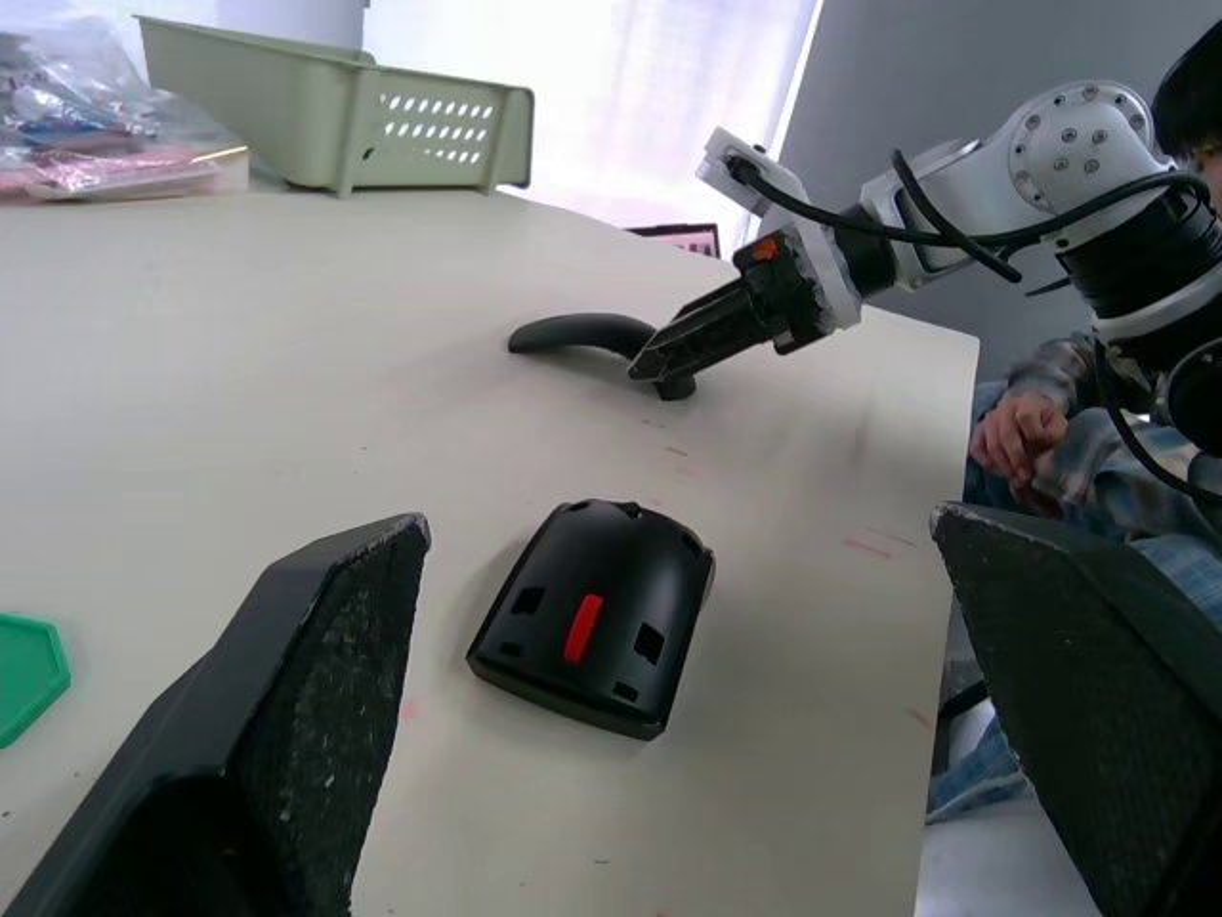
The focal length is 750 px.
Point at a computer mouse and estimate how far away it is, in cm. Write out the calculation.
Pixel: (587, 629)
Edges: (510, 573), (689, 645)
Span in pixels = √((689 − 510)² + (645 − 573)²) = 193 px
True span ≈ 5.8 cm
Distance = focal length × true span / span in pixels = 750 × 5.8 / 193 = 22.5 cm
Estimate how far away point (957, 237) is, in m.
0.348
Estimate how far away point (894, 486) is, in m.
0.382
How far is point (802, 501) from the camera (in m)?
0.348
